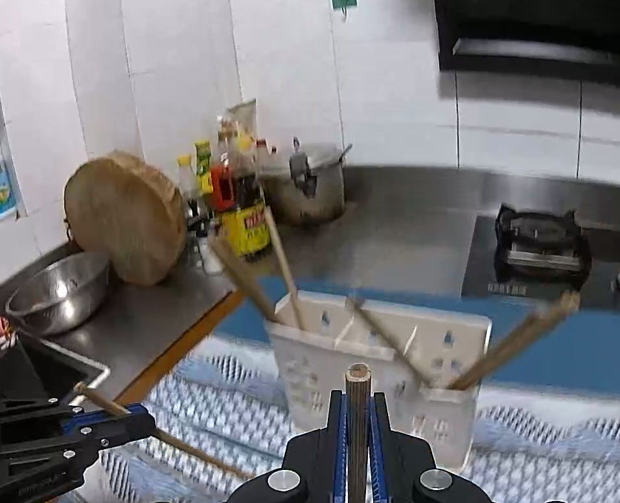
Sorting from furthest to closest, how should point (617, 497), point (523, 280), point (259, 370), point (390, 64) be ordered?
point (390, 64)
point (523, 280)
point (259, 370)
point (617, 497)

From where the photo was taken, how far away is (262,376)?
1.634 ft

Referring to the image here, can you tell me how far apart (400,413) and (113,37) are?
991 millimetres

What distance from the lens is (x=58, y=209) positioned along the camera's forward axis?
92.8 cm

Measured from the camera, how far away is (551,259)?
690 millimetres

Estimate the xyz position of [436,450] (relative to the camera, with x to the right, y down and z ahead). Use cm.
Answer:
(11.3, 18.0, 31.6)

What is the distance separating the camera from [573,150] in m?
0.845

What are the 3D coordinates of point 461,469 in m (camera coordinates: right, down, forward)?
(0.142, 0.205, 0.318)

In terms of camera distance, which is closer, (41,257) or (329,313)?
(329,313)

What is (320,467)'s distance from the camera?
0.266ft

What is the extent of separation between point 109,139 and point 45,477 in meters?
0.961

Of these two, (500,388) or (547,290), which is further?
(547,290)

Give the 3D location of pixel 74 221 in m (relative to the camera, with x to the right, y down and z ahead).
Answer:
(-0.600, -0.095, 0.887)

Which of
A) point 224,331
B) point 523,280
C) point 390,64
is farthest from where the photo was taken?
point 390,64

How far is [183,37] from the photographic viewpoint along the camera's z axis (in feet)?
3.073

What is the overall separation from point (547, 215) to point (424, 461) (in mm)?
898

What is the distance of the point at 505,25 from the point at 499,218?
475mm

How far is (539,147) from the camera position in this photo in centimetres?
88.8

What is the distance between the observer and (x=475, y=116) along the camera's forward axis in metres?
0.935

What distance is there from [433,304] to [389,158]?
0.626 m

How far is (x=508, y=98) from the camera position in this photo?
2.869 ft

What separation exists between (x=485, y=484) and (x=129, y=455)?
39.8 cm

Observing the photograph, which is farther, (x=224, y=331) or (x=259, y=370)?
(x=224, y=331)
